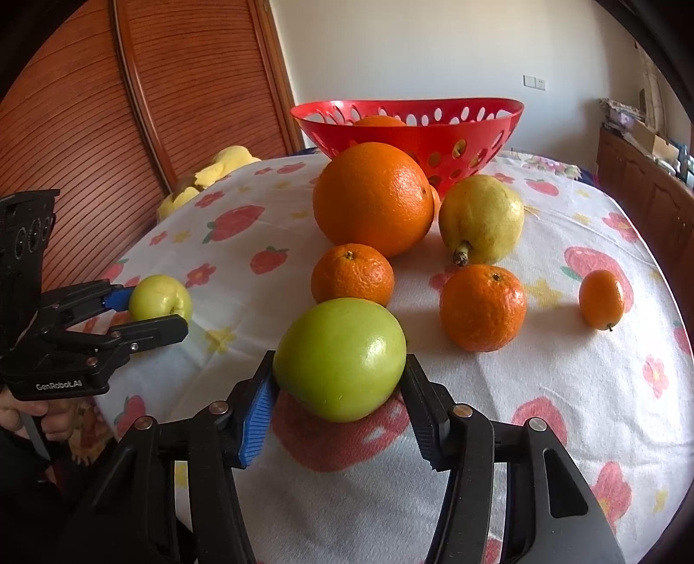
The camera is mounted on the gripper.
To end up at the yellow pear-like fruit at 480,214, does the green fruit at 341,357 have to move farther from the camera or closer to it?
Farther.

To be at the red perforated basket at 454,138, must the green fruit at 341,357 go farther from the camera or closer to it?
Farther.

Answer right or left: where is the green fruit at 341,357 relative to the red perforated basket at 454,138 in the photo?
Left.

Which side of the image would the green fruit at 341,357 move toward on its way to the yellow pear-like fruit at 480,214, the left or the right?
Right.

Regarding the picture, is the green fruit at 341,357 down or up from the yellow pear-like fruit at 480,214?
Down.

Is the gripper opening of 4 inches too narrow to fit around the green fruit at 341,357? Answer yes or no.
No.

